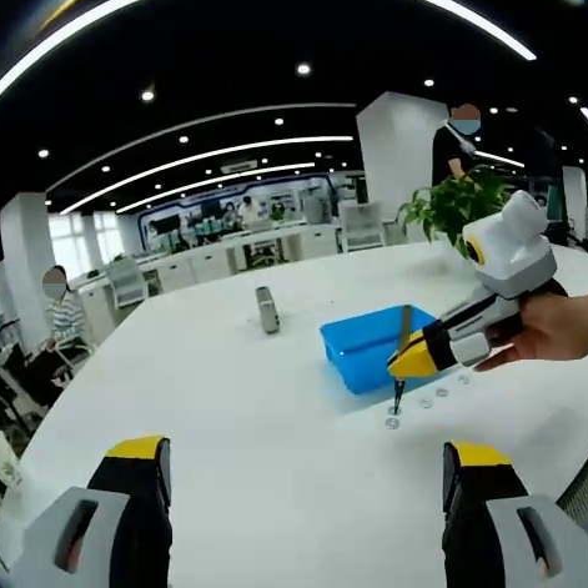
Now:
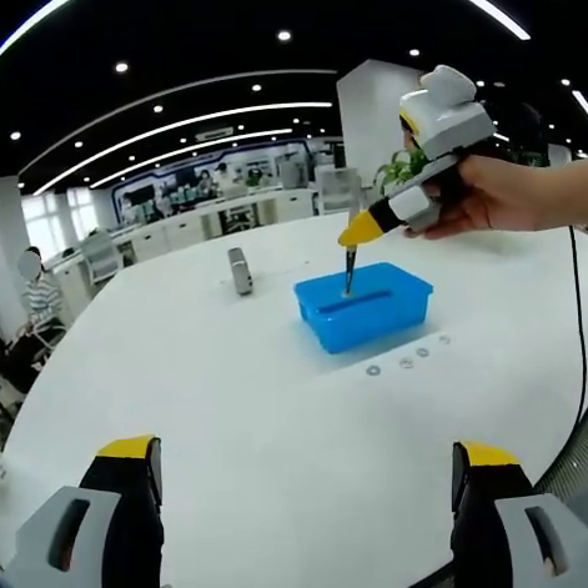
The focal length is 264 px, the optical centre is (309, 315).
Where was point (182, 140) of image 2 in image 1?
[208, 171]
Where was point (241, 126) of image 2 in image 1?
[265, 160]
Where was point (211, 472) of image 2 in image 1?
[236, 501]
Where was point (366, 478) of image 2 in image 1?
[384, 511]
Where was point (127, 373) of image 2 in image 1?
[154, 403]
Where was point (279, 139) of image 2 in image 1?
[302, 173]
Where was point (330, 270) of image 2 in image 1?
[355, 311]
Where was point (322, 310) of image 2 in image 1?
[347, 351]
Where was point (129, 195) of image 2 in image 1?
[155, 223]
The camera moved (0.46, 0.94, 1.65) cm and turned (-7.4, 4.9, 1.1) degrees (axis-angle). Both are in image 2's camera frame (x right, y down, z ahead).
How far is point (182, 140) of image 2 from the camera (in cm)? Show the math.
Match in image 1: (208, 171)
Lens distortion: too large to triangulate
Depth ~ 420.9 cm
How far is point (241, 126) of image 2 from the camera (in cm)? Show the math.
Match in image 1: (265, 160)
Lens distortion: too large to triangulate
Depth ~ 425.7 cm
